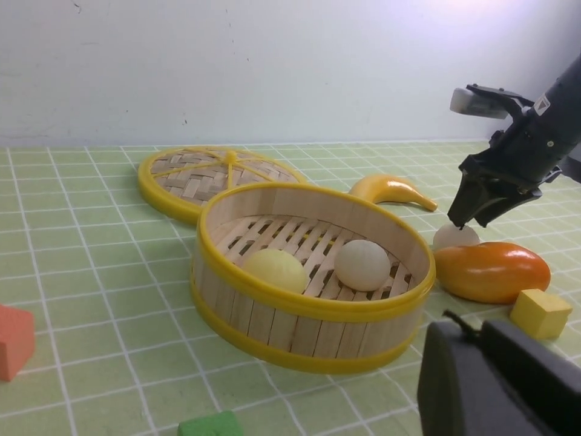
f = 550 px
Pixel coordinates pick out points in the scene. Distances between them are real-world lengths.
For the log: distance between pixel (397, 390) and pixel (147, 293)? approx 225 mm
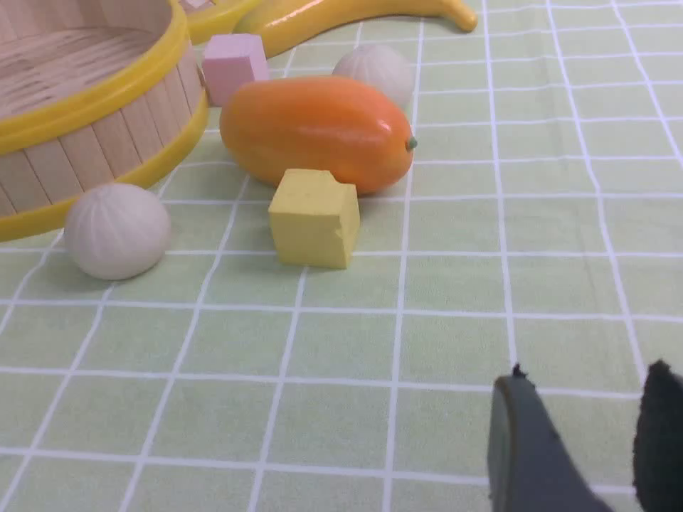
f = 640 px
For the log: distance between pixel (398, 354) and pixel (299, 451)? approx 59 mm
